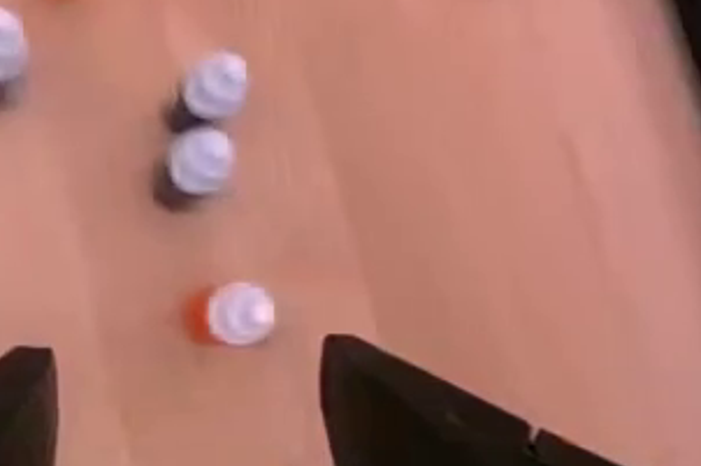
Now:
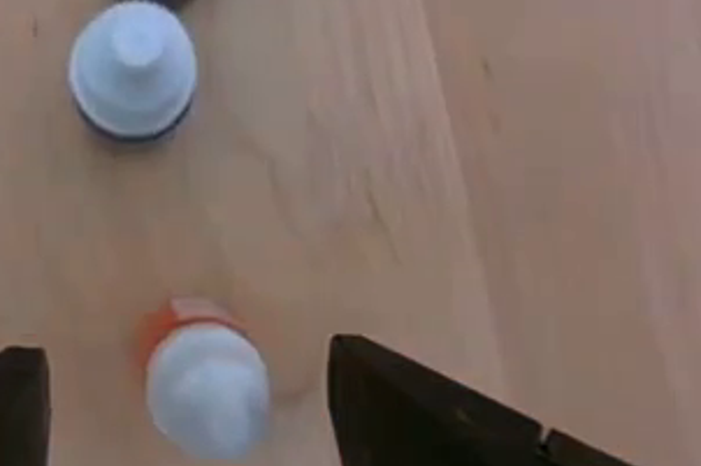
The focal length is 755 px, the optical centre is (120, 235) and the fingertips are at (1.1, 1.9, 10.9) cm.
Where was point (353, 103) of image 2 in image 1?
[290, 188]
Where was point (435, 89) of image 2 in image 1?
[331, 181]
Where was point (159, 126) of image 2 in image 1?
[217, 188]
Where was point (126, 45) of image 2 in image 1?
[209, 148]
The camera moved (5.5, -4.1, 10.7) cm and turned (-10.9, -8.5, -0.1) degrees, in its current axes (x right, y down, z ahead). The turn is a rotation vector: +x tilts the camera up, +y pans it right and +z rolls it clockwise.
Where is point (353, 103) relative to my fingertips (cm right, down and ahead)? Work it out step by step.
Match in image 1: (290, 188)
Lens distortion: small
With the camera's turn undone = (290, 188) rotated by (10.9, 8.5, 0.1) degrees = (421, 35)
Disparity in x = 421 − 353 = 68 px
Pixels from centre = 421 − 120 = 301 px
Depth = (focal length × move right − pixels from centre × move ahead) ÷ disparity = (755 × 5.5 − 301 × 10.7) ÷ 68 = (4152.5 − 3220.7) ÷ 68 = 931.8 ÷ 68 = 13.7 cm
Right of the camera = (x − centre x) × depth ÷ focal length = (353 − 120) × 13.7 ÷ 755 = 4.2 cm
Down from the camera = (y − centre y) × depth ÷ focal length = (103 − 235) × 13.7 ÷ 755 = -2.4 cm
Offset = (right, down, depth) − fingertips = (4.2, -2.4, 13.7) − (1.1, 1.9, 10.9) = (3.1, -4.3, 2.8) cm
Between the fingers? no
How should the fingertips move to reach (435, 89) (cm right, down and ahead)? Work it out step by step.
Match in image 1: (331, 181)
Lens distortion: small
With the camera's turn undone = (331, 181) rotated by (10.9, 8.5, 0.1) degrees = (468, 26)
Disparity in y = 26 − 89 = -63 px
Pixels from centre = 26 − 235 = -209 px
Depth = (focal length × move down − pixels from centre × move ahead) ÷ disparity = (755 × (-4.1) − (-209) × 10.7) ÷ (-63) = (-3095.5 − (-2236.3)) ÷ (-63) = -859.2 ÷ (-63) = 13.6 cm
Right of the camera = (x − centre x) × depth ÷ focal length = (435 − 120) × 13.6 ÷ 755 = 5.7 cm
Down from the camera = (y − centre y) × depth ÷ focal length = (89 − 235) × 13.6 ÷ 755 = -2.6 cm
Offset = (right, down, depth) − fingertips = (5.7, -2.6, 13.6) − (1.1, 1.9, 10.9) = (4.6, -4.5, 2.7) cm
Between the fingers? no
